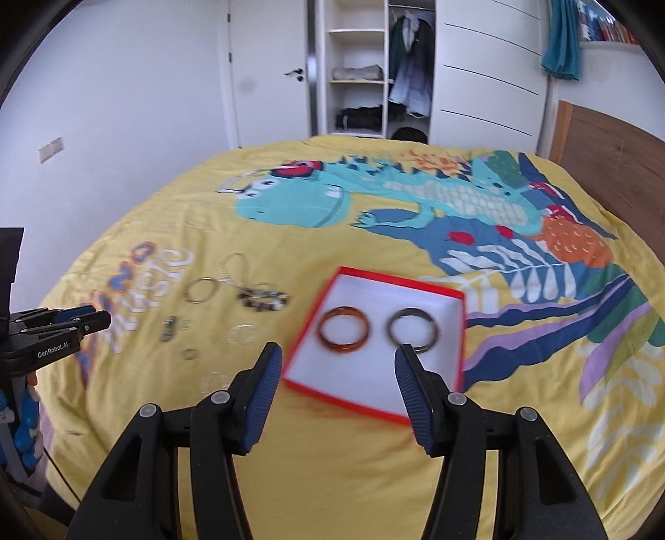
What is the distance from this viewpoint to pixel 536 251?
47.3cm

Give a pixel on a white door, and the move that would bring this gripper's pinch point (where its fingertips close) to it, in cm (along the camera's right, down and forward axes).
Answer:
(270, 75), offset (-55.9, -175.3, 141.2)

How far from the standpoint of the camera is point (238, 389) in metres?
0.078

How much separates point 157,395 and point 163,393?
0.011 metres

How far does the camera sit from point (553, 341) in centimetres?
30.2

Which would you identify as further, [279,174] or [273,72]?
[273,72]

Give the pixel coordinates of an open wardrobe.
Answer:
(362, 83)

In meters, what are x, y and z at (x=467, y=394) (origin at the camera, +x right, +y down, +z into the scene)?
(0.165, 0.142, 0.277)

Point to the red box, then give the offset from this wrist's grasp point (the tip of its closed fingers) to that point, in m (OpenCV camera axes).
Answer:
(399, 281), offset (0.093, -0.039, 0.257)

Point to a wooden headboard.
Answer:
[603, 141]

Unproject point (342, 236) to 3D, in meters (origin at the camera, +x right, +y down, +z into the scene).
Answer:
(0.009, -0.096, 0.519)

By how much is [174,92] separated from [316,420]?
7.564 ft

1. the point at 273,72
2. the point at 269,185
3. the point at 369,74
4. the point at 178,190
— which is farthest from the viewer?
the point at 273,72

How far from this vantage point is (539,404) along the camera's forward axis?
23.7 centimetres

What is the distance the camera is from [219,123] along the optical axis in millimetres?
1906

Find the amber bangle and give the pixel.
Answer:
[343,330]

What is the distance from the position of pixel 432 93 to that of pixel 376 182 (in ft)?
3.305

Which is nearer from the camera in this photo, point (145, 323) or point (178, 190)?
point (145, 323)

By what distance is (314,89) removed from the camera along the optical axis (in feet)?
5.309

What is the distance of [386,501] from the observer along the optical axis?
19.2cm

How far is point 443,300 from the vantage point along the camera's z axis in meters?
0.373

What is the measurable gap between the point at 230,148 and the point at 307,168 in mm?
1968
